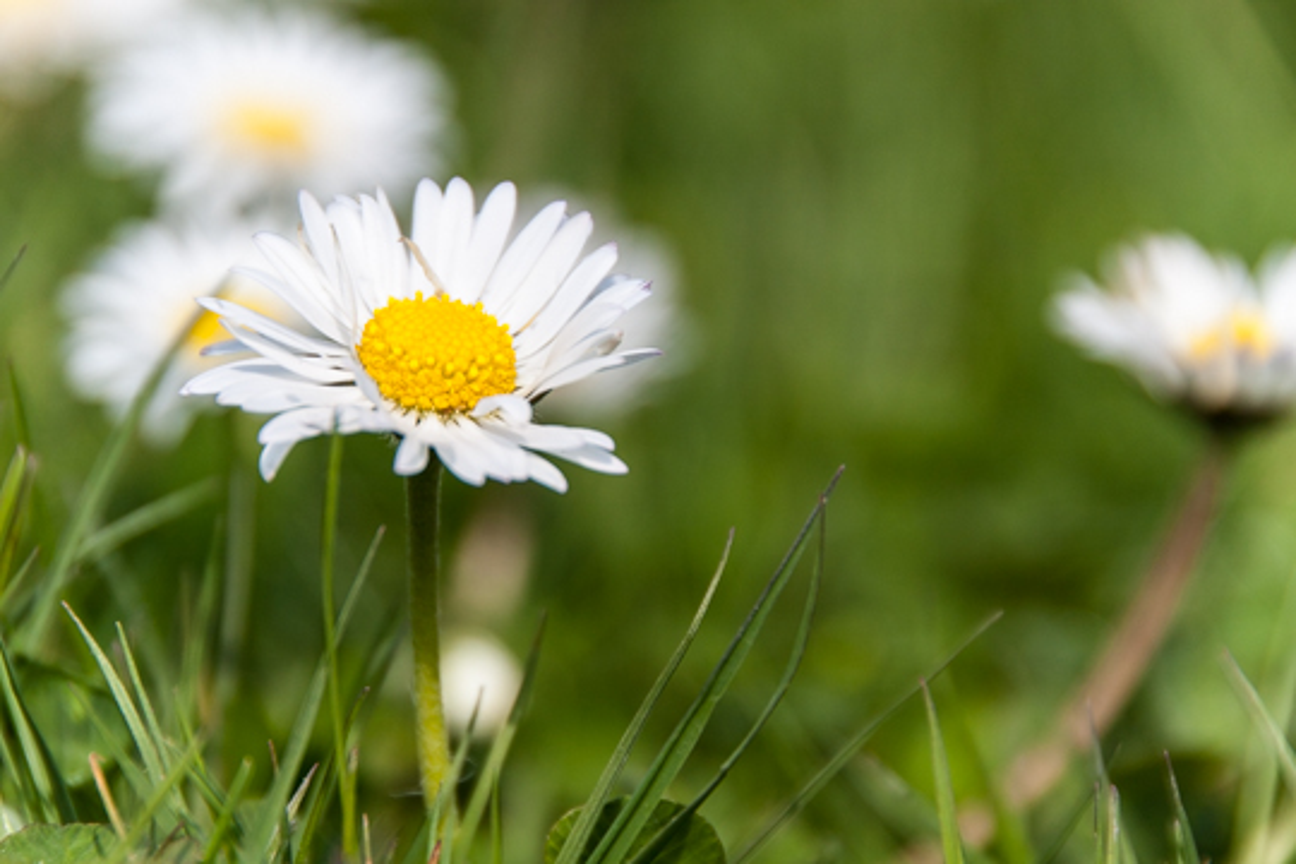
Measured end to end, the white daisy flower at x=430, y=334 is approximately 0.023 m.
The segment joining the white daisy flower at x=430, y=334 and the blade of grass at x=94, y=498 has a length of 0.024 m.
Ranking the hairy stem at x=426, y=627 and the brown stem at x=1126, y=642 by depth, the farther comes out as the brown stem.
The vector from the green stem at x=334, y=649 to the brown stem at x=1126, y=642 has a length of 0.063 m.
